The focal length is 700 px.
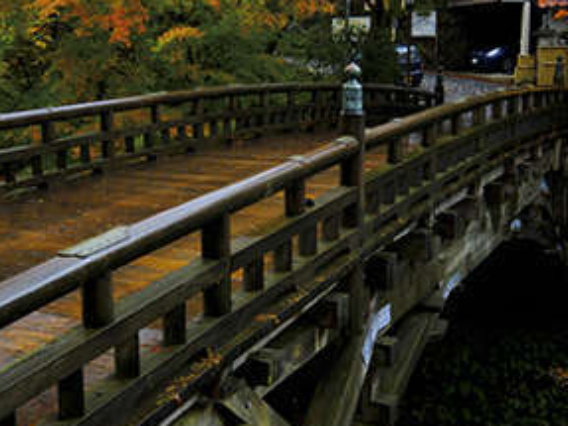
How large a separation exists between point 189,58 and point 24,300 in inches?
463

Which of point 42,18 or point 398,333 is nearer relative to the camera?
point 398,333

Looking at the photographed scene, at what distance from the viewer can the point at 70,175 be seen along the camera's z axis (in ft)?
27.1

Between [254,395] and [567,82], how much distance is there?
2599 centimetres

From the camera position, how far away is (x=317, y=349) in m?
5.32

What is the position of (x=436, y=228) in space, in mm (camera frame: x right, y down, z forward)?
(1676, 155, 7929)

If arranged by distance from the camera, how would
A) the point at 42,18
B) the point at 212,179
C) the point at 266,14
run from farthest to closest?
the point at 266,14 > the point at 42,18 > the point at 212,179

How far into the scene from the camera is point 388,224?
648 cm

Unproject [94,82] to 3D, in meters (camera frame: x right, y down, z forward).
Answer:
(-3.50, -2.40, 12.62)

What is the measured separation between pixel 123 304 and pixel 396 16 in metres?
19.9

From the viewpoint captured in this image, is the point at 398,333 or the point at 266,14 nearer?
the point at 398,333

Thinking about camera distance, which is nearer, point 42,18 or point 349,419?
point 349,419

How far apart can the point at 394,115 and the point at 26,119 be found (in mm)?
9622

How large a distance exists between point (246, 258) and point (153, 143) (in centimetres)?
578

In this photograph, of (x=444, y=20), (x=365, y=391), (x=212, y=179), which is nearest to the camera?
(x=365, y=391)

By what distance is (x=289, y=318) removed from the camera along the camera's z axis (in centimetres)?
473

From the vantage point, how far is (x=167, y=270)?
5155 mm

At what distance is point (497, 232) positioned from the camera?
10.3m

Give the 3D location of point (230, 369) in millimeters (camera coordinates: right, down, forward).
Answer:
(-316, 895, 4232)

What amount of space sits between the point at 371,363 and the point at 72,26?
9182mm

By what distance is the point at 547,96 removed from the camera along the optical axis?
41.3ft

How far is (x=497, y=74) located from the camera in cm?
3605

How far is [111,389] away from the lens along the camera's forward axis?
345 cm
